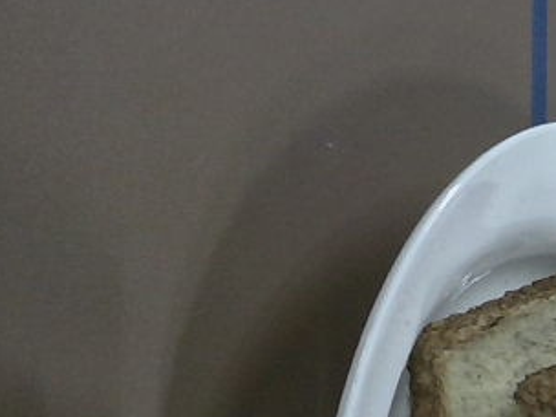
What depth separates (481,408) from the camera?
0.769ft

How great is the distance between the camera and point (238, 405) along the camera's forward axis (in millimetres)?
207

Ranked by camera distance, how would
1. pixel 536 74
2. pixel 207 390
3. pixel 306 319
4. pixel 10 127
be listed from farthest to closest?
pixel 536 74 > pixel 306 319 > pixel 207 390 > pixel 10 127

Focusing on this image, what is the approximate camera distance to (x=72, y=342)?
180mm

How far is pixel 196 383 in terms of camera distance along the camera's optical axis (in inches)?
7.85

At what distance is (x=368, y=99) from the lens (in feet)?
0.794

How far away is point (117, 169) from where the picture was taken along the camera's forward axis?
18.9 cm

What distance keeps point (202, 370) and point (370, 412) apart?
4.0cm

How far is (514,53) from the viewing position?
29.3 centimetres

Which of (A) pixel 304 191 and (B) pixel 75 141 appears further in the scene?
(A) pixel 304 191

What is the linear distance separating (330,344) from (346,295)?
0.014 m

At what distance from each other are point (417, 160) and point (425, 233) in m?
0.060

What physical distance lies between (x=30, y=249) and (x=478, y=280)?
13.1 cm

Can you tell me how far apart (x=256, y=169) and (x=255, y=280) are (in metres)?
0.028

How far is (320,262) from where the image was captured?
0.743 ft

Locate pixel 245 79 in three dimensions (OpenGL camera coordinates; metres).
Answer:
(-0.008, 0.032, -0.213)

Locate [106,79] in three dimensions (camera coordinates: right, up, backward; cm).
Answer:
(-3.7, 2.8, -18.8)

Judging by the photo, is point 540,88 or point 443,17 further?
point 540,88

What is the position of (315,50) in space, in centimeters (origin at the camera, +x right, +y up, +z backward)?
(1.0, 4.3, -22.9)

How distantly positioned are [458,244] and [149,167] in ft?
0.276

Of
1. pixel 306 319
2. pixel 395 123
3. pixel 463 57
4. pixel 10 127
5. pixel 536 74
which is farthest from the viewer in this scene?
pixel 536 74

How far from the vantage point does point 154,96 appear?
19.6 cm
